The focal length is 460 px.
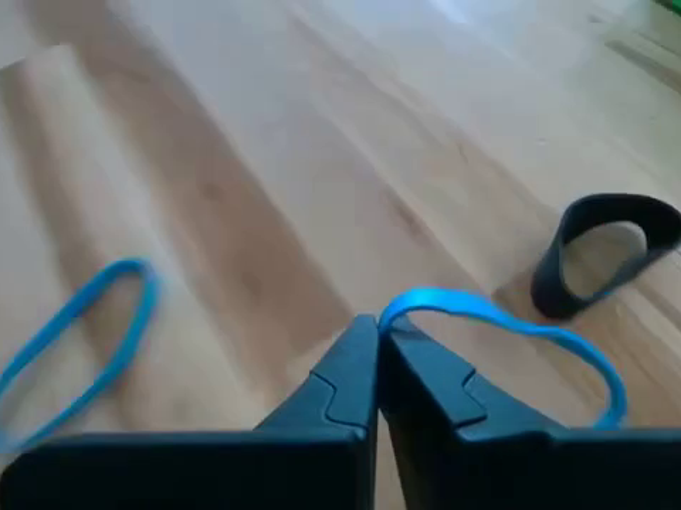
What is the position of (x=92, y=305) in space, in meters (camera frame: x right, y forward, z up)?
(-0.094, 0.174, -0.019)

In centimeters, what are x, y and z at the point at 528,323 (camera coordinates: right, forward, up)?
(6.4, 15.7, -2.4)

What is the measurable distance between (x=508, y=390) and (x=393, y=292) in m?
0.050

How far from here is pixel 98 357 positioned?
16.3cm

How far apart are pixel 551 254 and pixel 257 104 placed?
0.147 meters

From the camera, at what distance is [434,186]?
0.618 ft

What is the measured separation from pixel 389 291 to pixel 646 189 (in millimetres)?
111

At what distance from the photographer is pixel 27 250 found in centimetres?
18.8

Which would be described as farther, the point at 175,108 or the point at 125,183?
the point at 175,108

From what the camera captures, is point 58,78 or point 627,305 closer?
point 627,305

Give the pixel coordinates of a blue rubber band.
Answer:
(507, 322)

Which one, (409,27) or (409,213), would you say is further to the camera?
(409,27)

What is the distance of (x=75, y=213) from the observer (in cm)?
19.6

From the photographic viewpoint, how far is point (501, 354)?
153 mm

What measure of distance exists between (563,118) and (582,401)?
12.2cm

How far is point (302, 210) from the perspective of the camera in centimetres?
18.7

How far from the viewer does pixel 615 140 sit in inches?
7.57

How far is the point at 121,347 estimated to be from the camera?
16.2 centimetres
